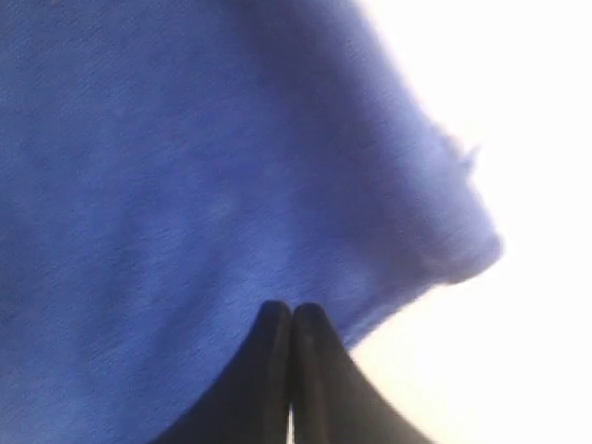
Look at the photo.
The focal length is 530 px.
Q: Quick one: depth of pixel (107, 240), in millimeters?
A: 153 millimetres
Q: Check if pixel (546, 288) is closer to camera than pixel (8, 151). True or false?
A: false
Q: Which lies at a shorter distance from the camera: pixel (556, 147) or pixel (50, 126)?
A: pixel (50, 126)
